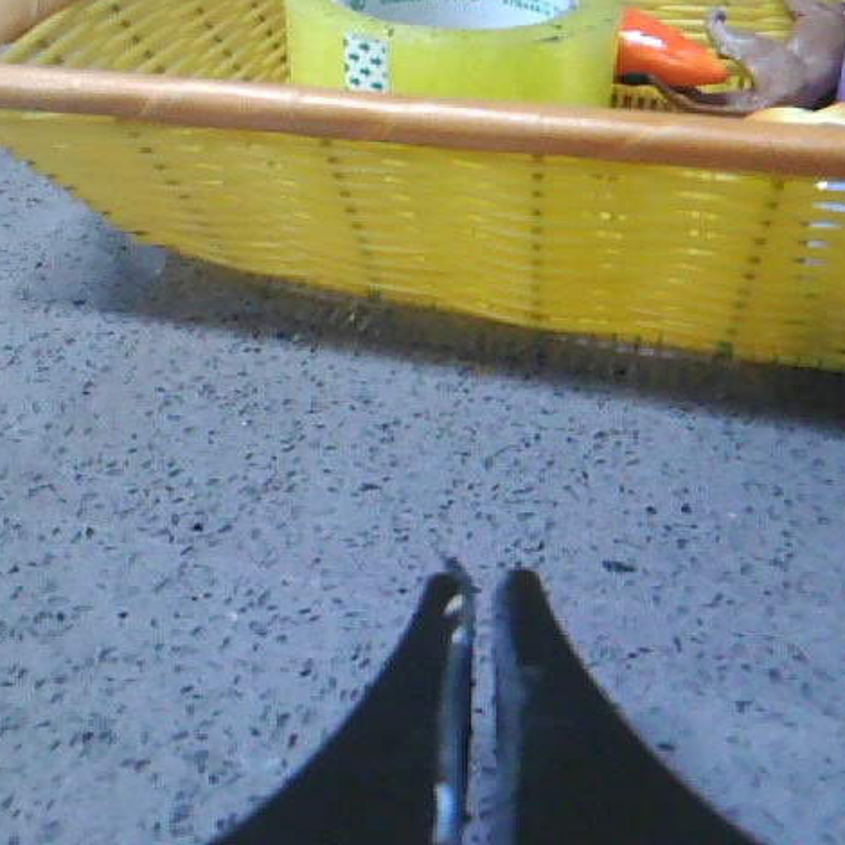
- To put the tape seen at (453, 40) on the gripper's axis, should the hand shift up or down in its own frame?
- Up
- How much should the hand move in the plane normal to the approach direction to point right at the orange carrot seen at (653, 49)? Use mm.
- 72 millimetres right; 76 millimetres up
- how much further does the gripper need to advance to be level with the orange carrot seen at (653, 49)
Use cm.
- Roughly 26.4 centimetres
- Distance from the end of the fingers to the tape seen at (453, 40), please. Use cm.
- Roughly 18.9 centimetres
